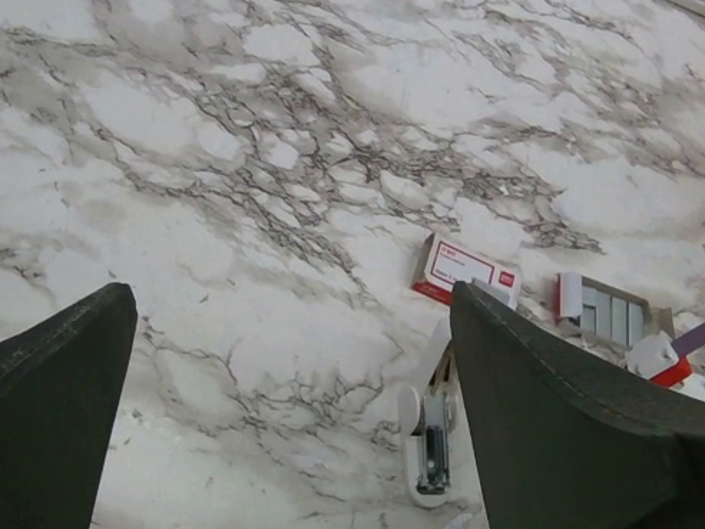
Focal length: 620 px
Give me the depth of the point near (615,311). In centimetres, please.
44.3
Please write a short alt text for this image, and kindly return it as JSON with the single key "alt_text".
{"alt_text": "Two dark gripper fingers over a marble-patterned surface with a white stapler and small red and white boxes"}
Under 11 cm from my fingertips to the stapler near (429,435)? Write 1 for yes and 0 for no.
0
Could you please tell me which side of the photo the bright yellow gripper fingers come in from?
The fingers are dark, not yellow; one comes in from each side.
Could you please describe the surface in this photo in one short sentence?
It is a white, marble-patterned surface with grey and brownish veins.
